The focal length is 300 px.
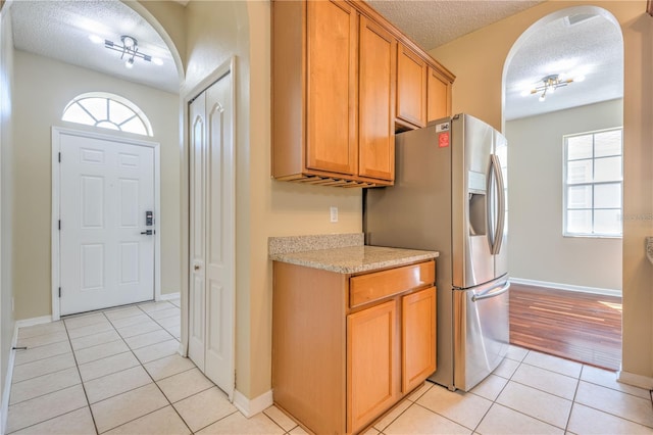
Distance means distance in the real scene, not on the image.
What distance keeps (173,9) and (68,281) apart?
10.3 feet

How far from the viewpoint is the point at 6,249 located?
2.32m

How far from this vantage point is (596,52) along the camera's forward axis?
3.27m

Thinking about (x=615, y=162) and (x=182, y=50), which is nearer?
(x=182, y=50)

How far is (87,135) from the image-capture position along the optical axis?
11.9 feet

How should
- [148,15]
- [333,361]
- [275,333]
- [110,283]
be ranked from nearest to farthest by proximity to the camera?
1. [333,361]
2. [275,333]
3. [148,15]
4. [110,283]

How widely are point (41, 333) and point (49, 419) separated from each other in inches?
69.8

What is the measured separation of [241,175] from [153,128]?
304 cm

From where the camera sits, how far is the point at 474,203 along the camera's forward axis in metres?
2.18

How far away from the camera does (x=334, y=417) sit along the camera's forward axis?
1.53 meters

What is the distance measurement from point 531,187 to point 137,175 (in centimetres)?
613

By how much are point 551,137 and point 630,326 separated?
3.89 m

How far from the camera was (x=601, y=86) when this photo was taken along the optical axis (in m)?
4.07

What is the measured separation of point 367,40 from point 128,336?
3360 mm

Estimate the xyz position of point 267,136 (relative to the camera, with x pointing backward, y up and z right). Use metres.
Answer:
(-1.90, 0.51, -0.37)

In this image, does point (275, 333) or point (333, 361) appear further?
point (275, 333)

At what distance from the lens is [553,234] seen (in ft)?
16.4

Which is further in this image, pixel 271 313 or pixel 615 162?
pixel 615 162

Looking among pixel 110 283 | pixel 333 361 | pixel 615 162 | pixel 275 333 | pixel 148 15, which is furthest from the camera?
pixel 615 162

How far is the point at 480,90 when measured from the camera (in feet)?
9.36

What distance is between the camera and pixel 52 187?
339 centimetres

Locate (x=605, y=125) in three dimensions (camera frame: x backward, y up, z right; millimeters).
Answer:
(-4582, 1391, 4204)

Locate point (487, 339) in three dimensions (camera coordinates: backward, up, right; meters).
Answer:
(-2.20, -0.88, 1.16)
